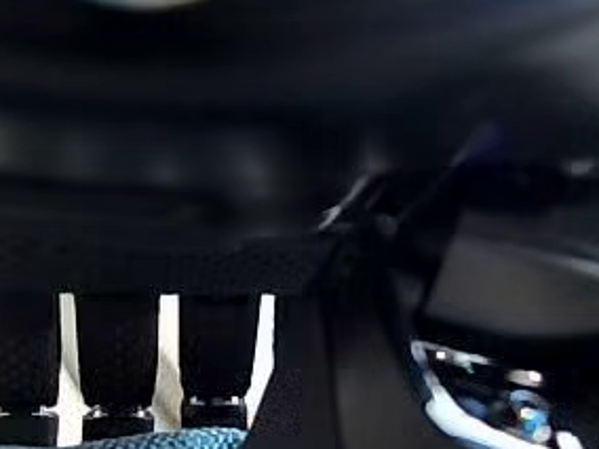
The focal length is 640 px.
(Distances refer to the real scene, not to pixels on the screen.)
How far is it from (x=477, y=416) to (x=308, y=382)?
0.02 metres

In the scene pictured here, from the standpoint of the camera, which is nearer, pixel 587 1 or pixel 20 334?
pixel 587 1

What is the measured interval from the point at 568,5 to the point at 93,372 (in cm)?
9.7

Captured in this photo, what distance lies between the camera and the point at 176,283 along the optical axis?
0.248 feet

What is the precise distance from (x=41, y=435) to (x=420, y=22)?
0.10 m

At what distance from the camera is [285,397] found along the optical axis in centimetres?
7.0

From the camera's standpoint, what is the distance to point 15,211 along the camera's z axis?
0.06 meters

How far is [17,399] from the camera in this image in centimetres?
12.1

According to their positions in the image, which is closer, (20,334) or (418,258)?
(418,258)

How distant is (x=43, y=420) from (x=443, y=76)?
0.344 ft

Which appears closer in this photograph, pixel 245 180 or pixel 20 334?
pixel 245 180

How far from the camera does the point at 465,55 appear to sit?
0.06m

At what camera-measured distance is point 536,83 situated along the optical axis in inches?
2.37

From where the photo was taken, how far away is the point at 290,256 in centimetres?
7.0

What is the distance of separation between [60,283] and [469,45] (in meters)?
0.05

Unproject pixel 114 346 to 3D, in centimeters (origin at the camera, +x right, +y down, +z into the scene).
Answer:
(-3.5, 2.3, 11.6)

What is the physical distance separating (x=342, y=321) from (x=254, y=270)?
0.01 meters

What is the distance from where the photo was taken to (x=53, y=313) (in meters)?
0.10

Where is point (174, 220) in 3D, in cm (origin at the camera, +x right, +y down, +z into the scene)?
(-1.2, 0.0, 6.1)

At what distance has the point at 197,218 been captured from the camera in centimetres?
6.1

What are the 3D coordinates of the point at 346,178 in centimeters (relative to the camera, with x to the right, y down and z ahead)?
(0.4, -0.4, 6.1)
